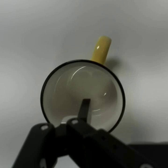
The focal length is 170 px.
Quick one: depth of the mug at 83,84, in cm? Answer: 24 centimeters
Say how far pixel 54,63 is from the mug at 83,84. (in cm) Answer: 6 centimeters
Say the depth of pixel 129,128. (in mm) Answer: 268 millimeters
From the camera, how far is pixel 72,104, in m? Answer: 0.24 meters
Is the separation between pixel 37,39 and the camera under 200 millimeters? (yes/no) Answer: no
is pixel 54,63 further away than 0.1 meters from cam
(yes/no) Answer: yes
